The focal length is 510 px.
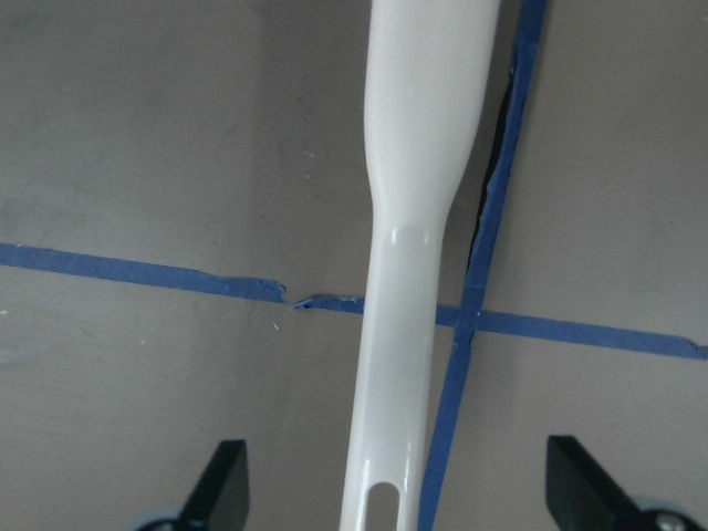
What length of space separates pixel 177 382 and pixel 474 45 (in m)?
0.19

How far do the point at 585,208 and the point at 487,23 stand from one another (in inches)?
3.90

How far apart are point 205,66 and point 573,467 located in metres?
0.19

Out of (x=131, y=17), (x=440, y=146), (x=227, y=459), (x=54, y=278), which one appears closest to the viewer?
(x=227, y=459)

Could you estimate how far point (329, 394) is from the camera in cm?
24.0

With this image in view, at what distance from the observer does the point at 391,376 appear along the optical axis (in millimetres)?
160

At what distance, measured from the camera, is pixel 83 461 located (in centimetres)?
24.8

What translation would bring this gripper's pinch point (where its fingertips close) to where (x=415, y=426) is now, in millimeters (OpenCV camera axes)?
(6, -9, -1)

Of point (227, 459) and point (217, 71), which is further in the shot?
point (217, 71)

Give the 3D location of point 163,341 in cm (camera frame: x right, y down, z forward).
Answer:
(-9.0, 3.6, 23.4)

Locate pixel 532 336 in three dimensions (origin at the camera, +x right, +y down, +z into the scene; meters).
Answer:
(0.078, 0.034, 0.233)

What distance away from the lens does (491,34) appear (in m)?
0.16

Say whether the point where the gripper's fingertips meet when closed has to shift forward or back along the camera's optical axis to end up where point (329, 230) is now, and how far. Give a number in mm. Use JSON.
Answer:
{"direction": "forward", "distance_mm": 62}

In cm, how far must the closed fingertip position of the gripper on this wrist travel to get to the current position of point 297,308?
8.9

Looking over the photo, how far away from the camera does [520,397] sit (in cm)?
24.1

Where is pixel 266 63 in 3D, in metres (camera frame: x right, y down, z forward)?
(-0.038, -0.080, 0.205)

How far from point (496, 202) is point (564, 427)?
115 millimetres

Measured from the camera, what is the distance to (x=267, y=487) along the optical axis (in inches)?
9.93

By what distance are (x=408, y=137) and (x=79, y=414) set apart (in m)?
0.20

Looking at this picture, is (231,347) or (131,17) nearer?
(131,17)

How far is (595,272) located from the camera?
0.744ft

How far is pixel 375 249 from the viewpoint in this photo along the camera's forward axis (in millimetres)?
167

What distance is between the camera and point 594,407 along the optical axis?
24.3cm

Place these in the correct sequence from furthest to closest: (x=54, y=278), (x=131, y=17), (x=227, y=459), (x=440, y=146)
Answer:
(x=54, y=278) → (x=131, y=17) → (x=440, y=146) → (x=227, y=459)

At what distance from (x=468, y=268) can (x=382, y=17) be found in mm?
112

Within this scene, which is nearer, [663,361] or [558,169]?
[558,169]

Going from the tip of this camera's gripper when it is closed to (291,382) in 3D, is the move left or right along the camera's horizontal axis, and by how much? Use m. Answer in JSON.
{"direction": "left", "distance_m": 0.043}
